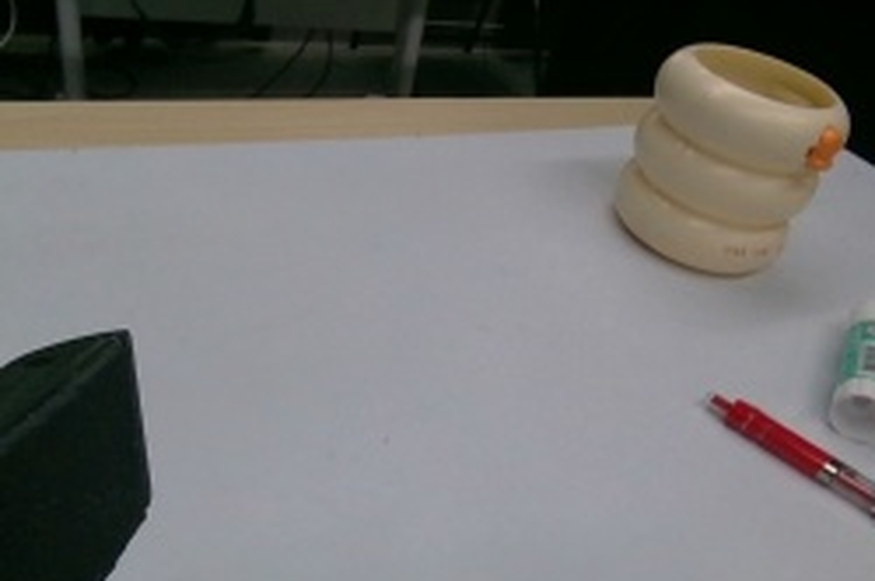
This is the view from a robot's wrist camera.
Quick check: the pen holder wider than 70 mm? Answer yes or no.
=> yes
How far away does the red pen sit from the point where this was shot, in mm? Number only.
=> 326
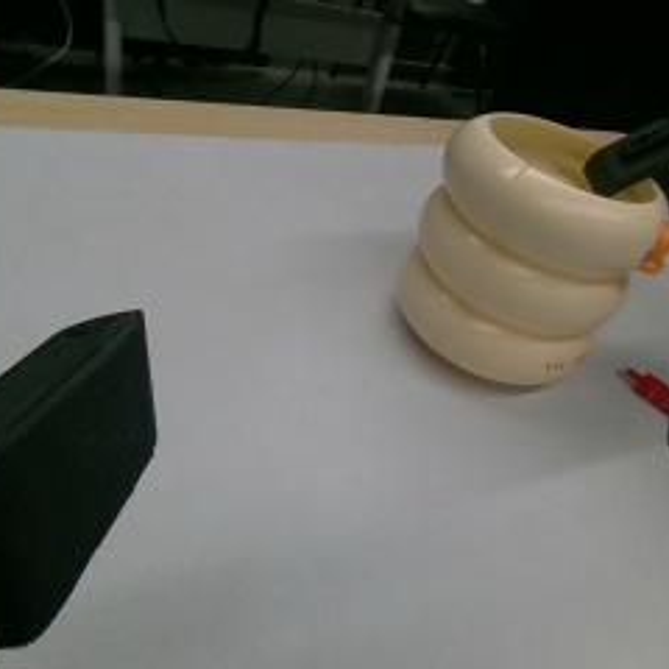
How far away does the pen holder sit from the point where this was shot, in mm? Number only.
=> 237
